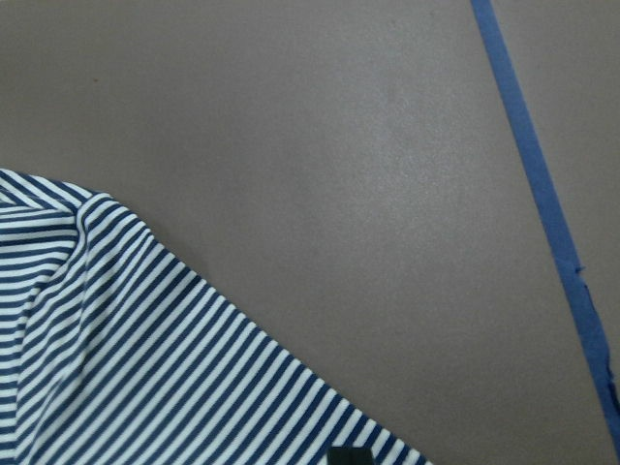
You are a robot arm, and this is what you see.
<question>what depth is the point at (220, 226) at
I need it in cm. Round it. Reply in plain English.</question>
<answer>21 centimetres from the camera.</answer>
<question>distance from camera to the point at (443, 437) (cm)? Round it. Reply in plain English.</question>
<answer>Around 17 centimetres.</answer>
<question>Check which of the point at (358, 282) and the point at (512, 45) is farther from the camera. Reply in plain English.</question>
<answer>The point at (512, 45) is deeper.</answer>
<question>What depth would a depth sensor at the camera report for the point at (541, 97) (cm)? Round it. Reply in plain English.</question>
<answer>Its depth is about 22 centimetres.</answer>
